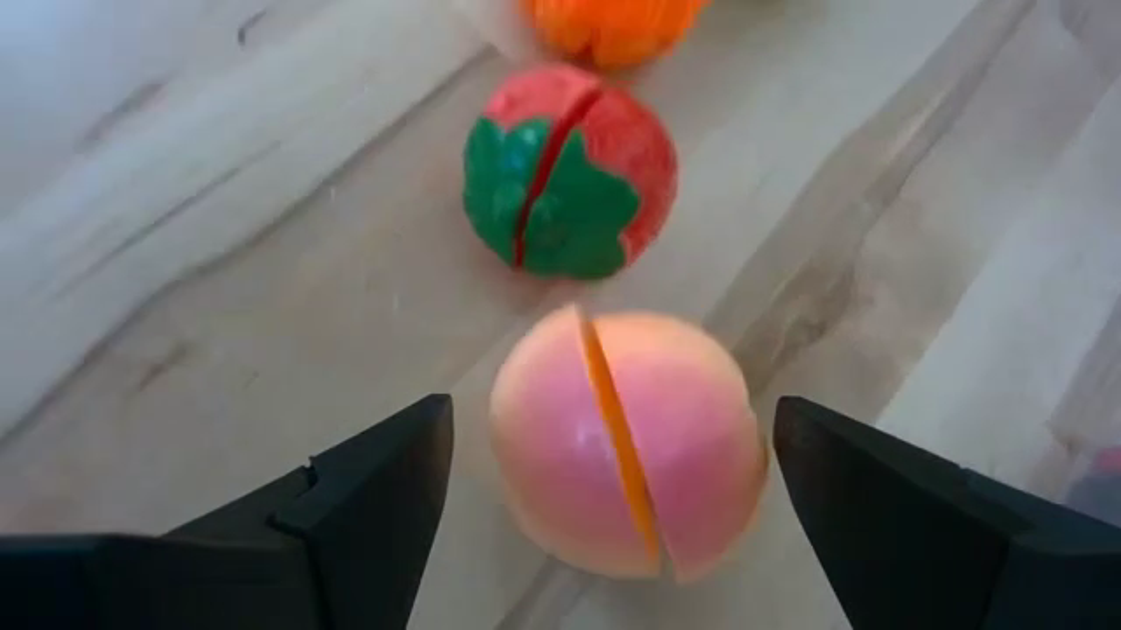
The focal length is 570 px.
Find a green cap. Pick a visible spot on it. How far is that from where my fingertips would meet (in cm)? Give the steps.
Where the fingertips would meet: pixel (617, 419), depth ≈ 11.0 cm
Green cap: pixel (568, 170), depth ≈ 10.4 cm
Forward = object depth - fingertip depth = 10.4 - 11.0 = -0.6 cm
Right of the fingertips ≈ -1.0 cm
Down from the fingertips ≈ -4.6 cm
Total distance = √(forward² + right² + down²) = √((-0.6)² + (-1.0)² + (-4.6)²) = 4.7 cm
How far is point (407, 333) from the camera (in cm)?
12.9
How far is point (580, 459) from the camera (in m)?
0.09
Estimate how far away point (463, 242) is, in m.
0.14
